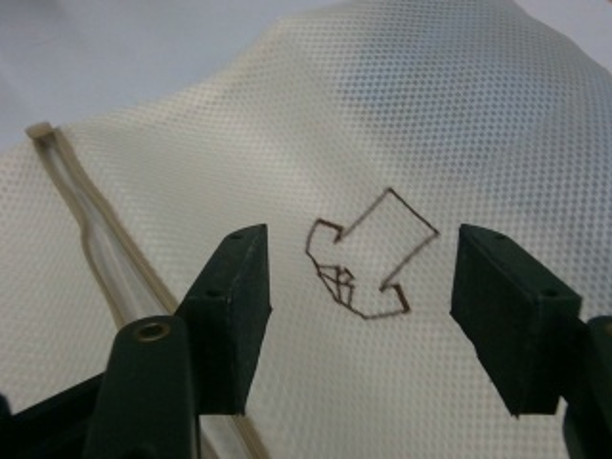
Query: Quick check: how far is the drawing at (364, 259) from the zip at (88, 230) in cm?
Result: Roughly 13.2 cm
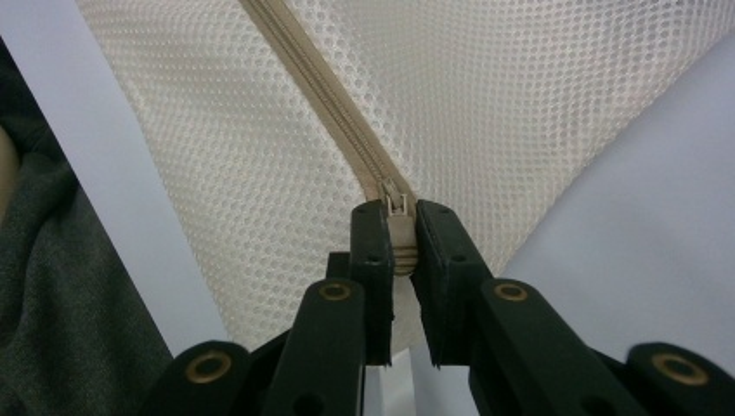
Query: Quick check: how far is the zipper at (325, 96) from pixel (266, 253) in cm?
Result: Roughly 5.3 cm
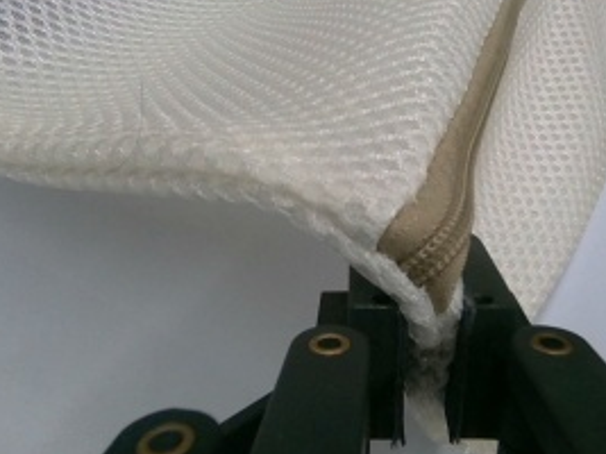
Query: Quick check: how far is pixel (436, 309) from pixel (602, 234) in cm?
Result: Roughly 12.4 cm
